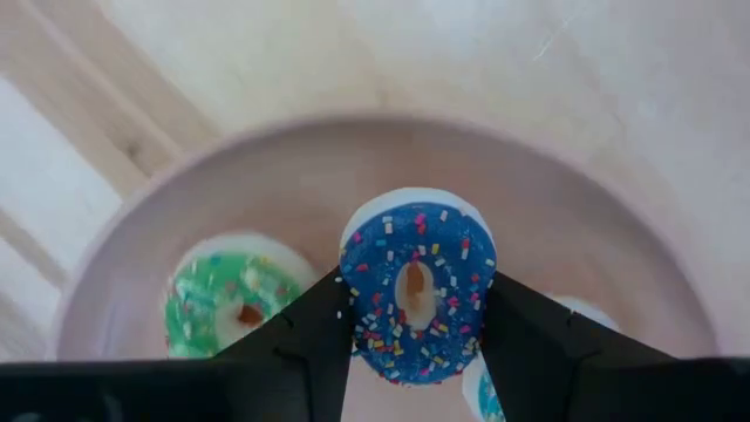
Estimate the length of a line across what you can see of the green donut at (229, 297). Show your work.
Physical size ≈ 4.8 cm
Opposite edges: (165, 332), (283, 244)
Size in pixels = sqrt((283 - 165)^2 + (332 - 244)^2) = 147 px
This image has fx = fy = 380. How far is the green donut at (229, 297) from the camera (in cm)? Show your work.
Depth = focal length * physical size / size in pixels = 380 * 4.8 / 147 = 12.4 cm
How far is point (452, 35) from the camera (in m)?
0.110
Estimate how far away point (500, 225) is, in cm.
11.6
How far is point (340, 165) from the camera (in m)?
0.111
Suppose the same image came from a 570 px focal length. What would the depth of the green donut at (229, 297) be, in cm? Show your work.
Depth = focal length * physical size / size in pixels = 570 * 4.8 / 147 = 18.6 cm
